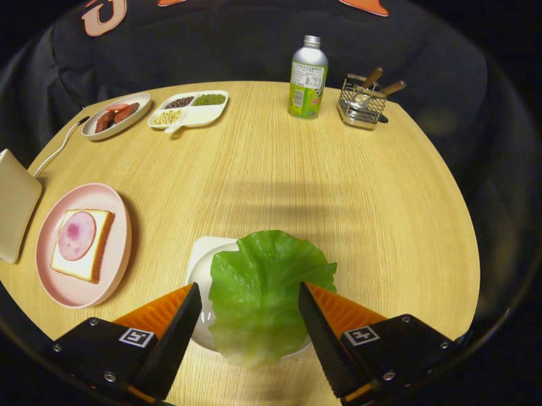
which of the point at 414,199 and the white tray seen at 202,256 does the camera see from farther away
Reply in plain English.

The point at 414,199 is further away.

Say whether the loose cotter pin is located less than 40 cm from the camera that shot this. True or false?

I can't spot any loose cotter pin.

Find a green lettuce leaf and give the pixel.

260,287

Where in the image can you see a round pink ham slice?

76,235

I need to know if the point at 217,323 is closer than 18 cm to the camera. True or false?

true

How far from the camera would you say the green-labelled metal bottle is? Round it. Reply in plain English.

I'd estimate 27 cm.

